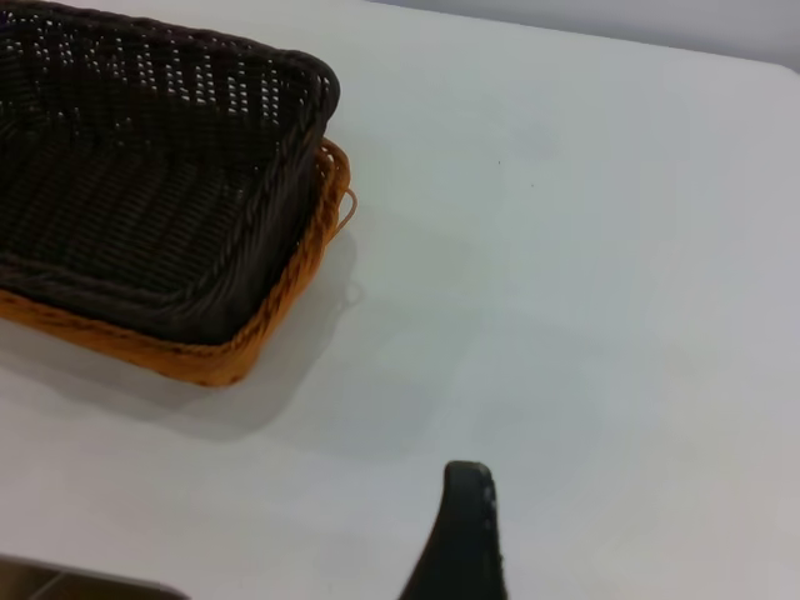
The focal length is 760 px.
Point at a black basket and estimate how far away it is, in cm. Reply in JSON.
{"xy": [138, 188], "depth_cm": 58.5}
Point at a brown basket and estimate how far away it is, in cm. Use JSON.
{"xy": [263, 331], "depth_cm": 45.9}
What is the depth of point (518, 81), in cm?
70.8
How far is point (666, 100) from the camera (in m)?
0.704
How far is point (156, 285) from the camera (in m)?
0.533
